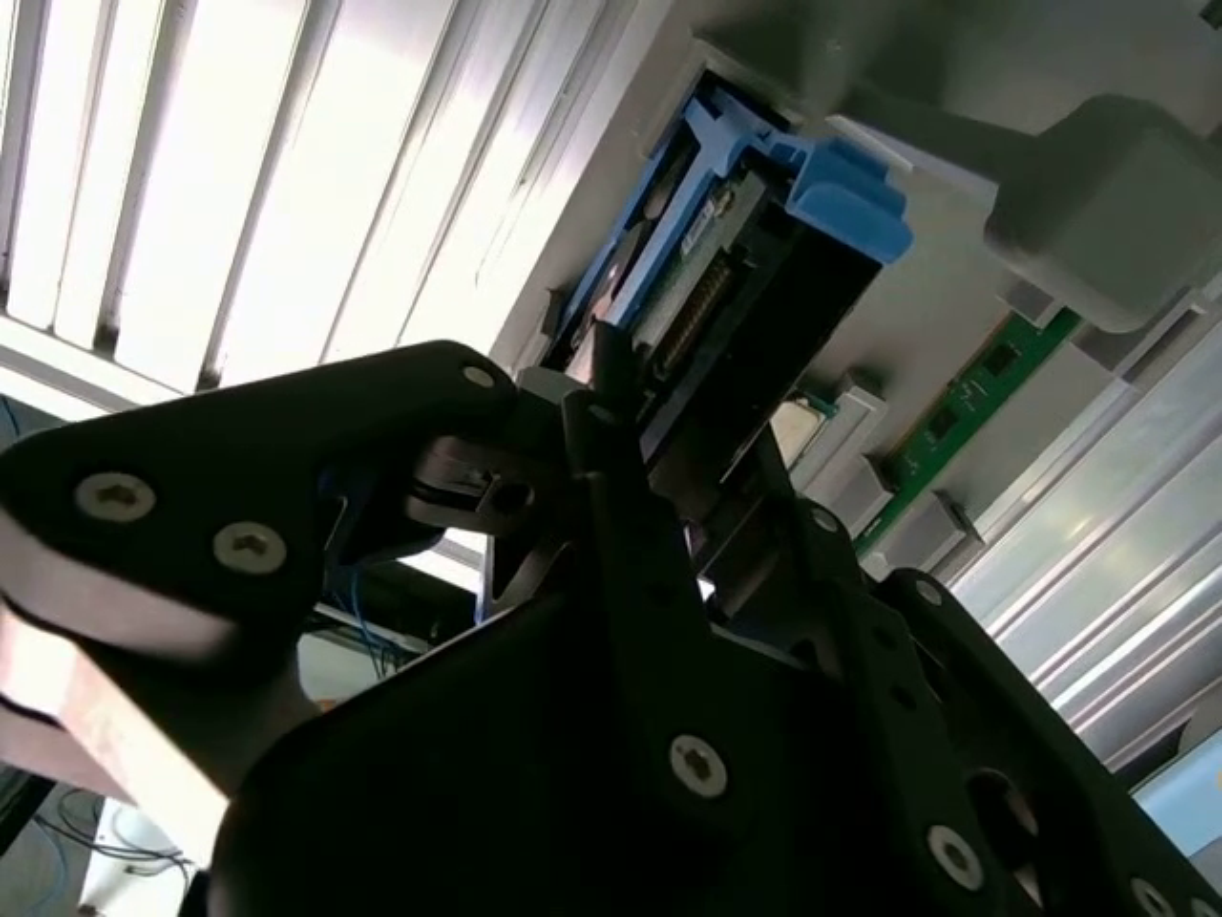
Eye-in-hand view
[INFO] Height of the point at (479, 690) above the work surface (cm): 21.5
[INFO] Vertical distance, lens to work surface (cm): 26.4
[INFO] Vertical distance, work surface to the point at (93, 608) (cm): 21.8
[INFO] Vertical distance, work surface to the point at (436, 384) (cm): 17.1
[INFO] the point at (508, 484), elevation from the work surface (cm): 17.3
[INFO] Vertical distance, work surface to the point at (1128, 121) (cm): 14.0
